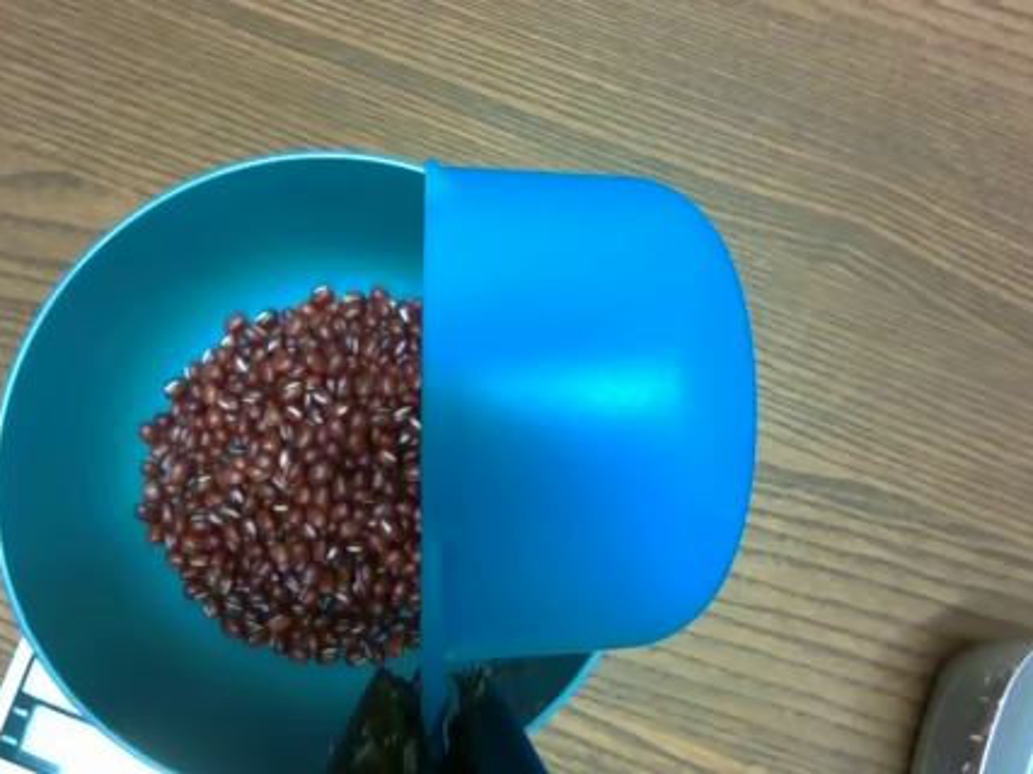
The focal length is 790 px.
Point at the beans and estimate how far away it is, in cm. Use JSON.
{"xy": [296, 487], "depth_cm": 24.5}
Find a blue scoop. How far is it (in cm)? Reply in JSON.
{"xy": [584, 412], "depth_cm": 9.4}
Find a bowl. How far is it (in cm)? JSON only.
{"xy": [78, 364], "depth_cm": 21.9}
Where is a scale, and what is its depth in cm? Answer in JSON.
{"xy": [54, 755], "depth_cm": 26.8}
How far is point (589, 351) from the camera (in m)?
0.094
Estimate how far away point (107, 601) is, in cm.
22.3
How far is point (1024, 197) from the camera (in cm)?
33.0
